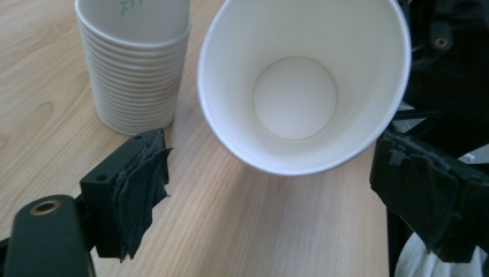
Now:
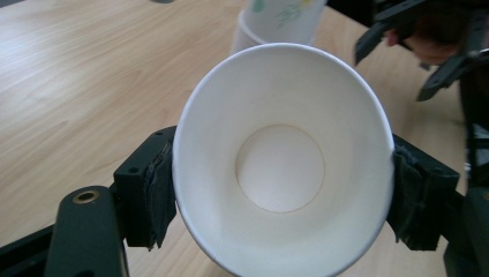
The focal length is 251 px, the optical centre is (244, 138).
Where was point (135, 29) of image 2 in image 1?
out of view
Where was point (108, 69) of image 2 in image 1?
out of view
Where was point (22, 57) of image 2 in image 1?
out of view
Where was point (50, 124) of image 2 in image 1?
out of view
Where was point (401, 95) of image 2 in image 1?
hidden
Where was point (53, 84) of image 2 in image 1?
out of view
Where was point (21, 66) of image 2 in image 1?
out of view
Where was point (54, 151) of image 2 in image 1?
out of view
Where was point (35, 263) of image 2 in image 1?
on the gripper
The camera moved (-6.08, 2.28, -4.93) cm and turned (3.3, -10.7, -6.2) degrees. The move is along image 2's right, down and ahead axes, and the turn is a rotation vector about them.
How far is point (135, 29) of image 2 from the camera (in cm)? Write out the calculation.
In image 1: out of view, so can't triangulate
Estimated depth: about 33.8 cm
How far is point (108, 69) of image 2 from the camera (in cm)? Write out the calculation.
In image 1: out of view, so can't triangulate
Estimated depth: about 28.7 cm
